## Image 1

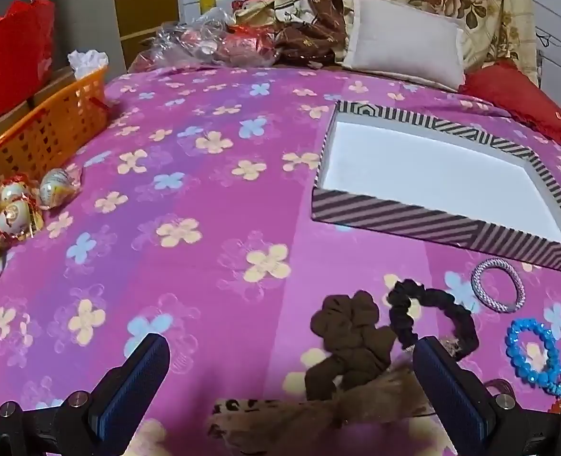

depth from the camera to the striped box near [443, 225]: 22.4 cm
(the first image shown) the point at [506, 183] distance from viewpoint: 31.7 cm
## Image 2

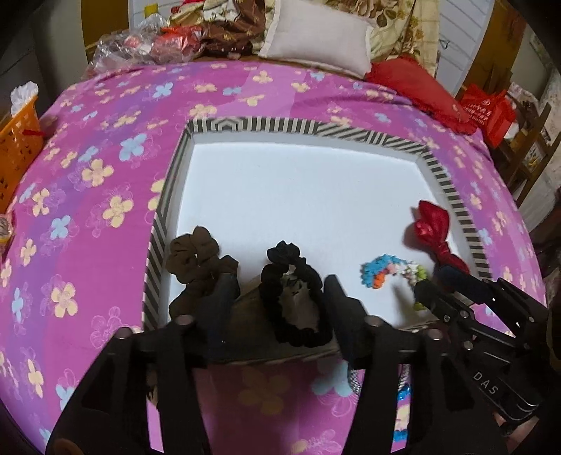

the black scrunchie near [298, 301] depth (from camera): 14.0 cm
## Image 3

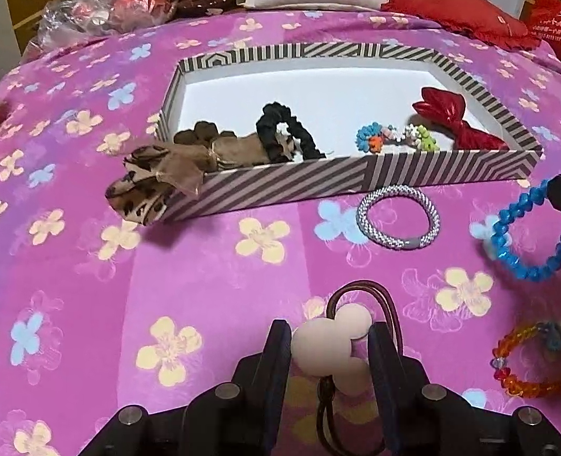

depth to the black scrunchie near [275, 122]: 23.4 cm
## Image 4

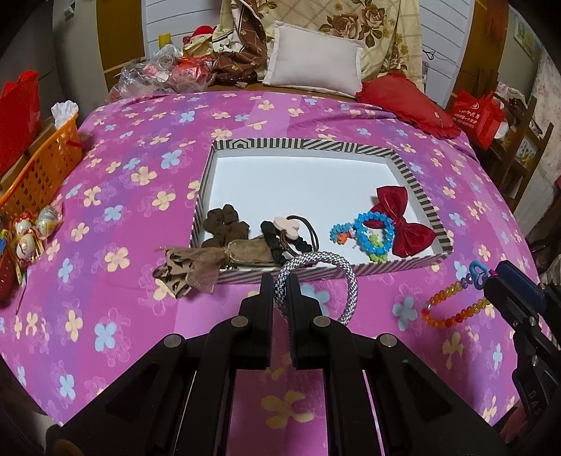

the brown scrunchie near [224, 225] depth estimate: 24.2 cm
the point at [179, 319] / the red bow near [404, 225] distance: 30.1 cm
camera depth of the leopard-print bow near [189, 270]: 16.0 cm
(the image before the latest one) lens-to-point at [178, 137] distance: 25.6 cm
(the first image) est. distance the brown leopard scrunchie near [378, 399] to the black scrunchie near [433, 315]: 9.9 cm
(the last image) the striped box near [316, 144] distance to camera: 34.4 cm
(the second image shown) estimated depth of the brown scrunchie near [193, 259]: 14.4 cm
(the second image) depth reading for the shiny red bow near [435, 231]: 18.5 cm
